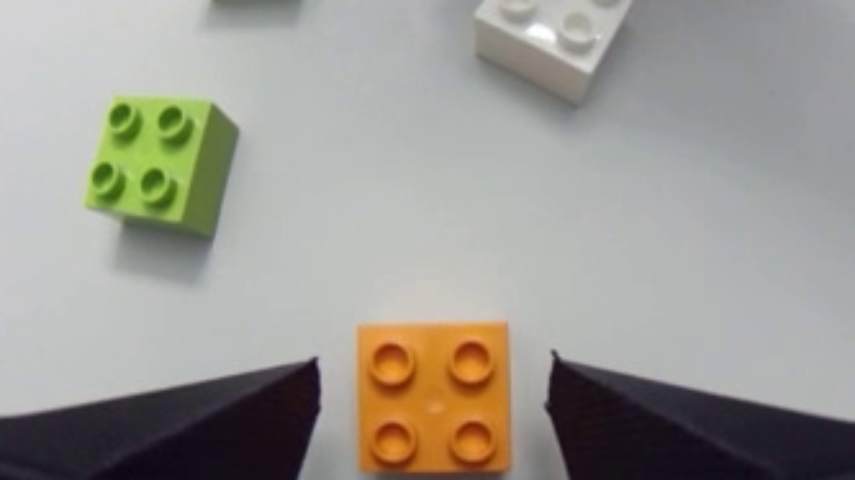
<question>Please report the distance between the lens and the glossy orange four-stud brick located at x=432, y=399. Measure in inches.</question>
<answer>about 4.5 inches</answer>
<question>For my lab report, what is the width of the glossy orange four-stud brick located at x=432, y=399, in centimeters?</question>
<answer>about 3.1 centimeters</answer>
